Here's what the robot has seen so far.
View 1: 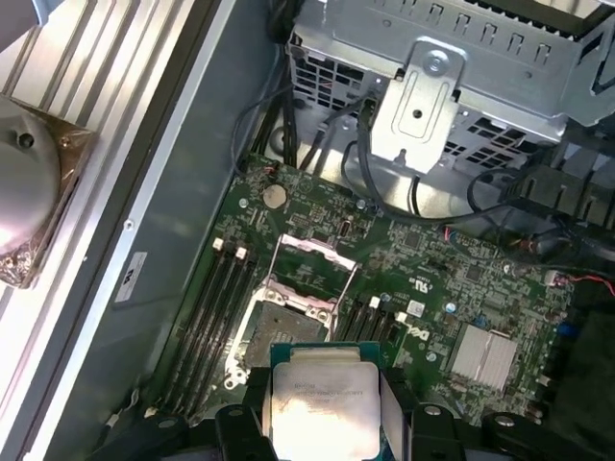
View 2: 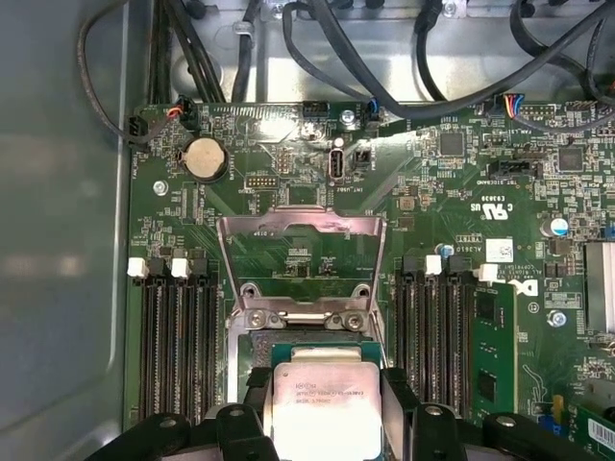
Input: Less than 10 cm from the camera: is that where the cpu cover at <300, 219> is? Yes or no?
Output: no
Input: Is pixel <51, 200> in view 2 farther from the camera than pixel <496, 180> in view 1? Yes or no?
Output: no
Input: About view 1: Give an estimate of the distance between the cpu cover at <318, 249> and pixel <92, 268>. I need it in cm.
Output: 18 cm
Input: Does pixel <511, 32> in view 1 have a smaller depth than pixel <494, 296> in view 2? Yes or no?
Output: no
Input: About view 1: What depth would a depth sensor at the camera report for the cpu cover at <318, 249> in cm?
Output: 32 cm
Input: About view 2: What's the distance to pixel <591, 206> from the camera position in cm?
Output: 18 cm
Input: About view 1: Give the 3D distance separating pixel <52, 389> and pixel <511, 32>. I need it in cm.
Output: 34 cm
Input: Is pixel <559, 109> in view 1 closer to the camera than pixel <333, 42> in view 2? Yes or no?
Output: no
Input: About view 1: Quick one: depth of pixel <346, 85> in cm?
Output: 29 cm
